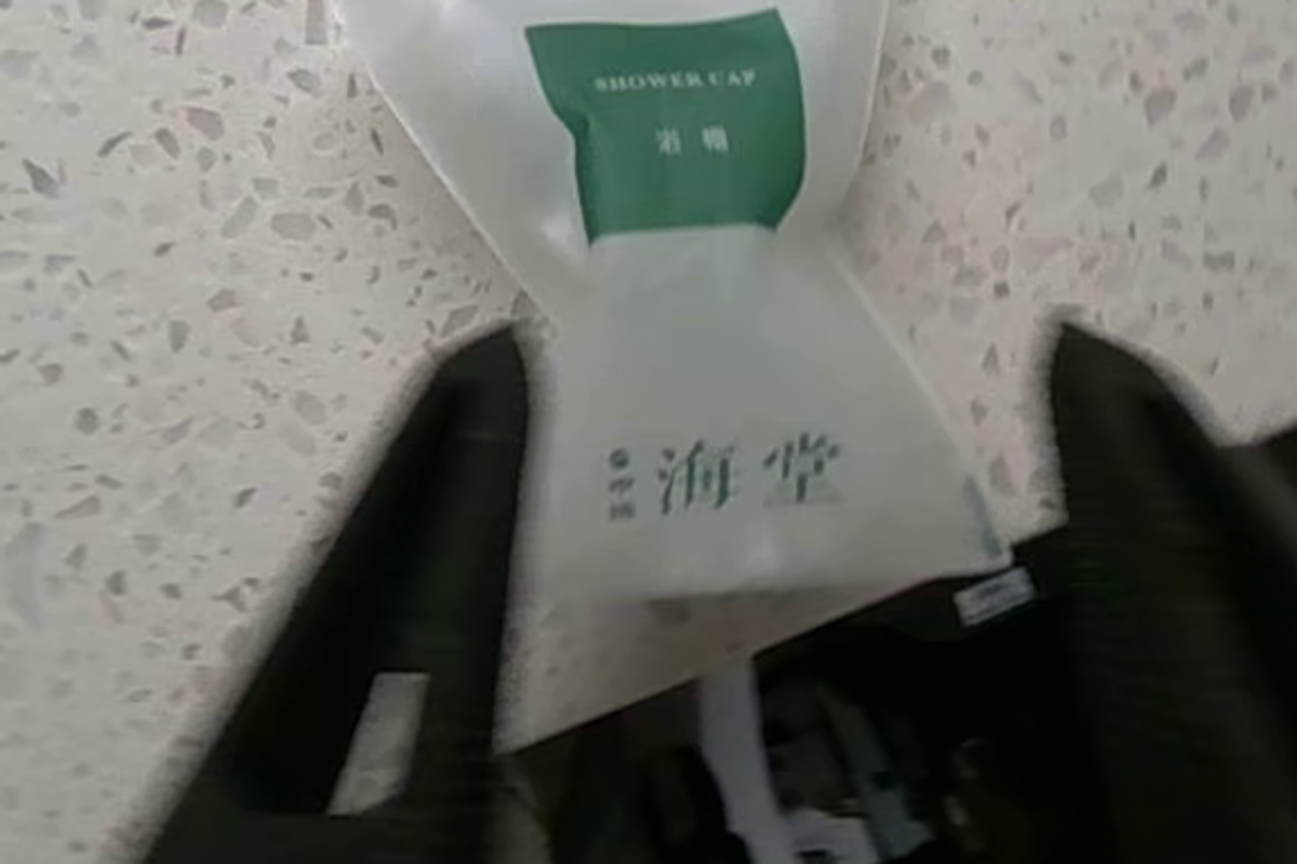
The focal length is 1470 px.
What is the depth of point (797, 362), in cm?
15.4
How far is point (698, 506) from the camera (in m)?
0.158
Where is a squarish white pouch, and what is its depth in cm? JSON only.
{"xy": [607, 19], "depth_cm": 15.9}
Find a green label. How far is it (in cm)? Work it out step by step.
Pixel: (677, 93)
Endpoints: (571, 131), (802, 116)
Size in the image = √((802 - 571)² + (131 - 116)²) = 231 px
Actual size ≈ 2.6 cm
Distance = focal length × actual size / size in the image = 1470 × 2.6 / 231 = 16.5 cm
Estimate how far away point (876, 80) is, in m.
0.175
